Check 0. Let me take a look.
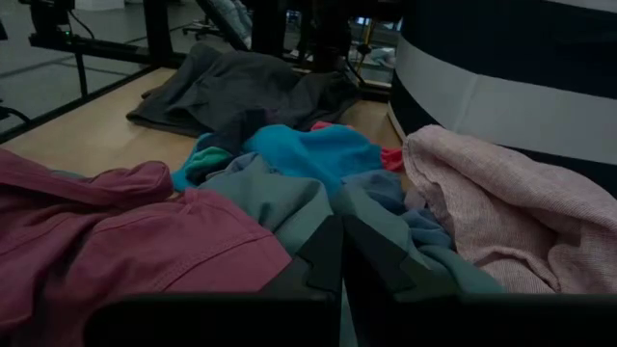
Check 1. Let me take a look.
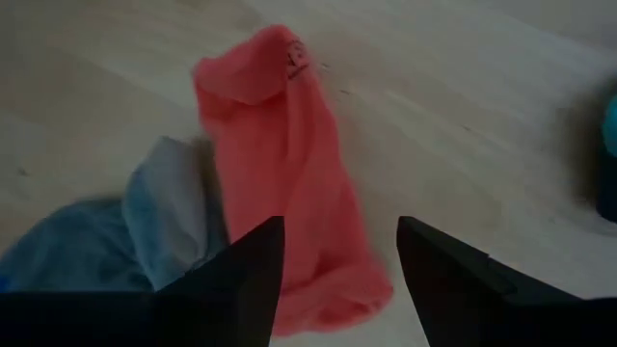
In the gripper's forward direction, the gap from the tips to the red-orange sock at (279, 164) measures 30 mm.
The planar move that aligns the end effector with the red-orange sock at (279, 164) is 24 mm to the left and 13 mm up.
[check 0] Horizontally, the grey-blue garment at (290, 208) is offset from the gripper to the left.
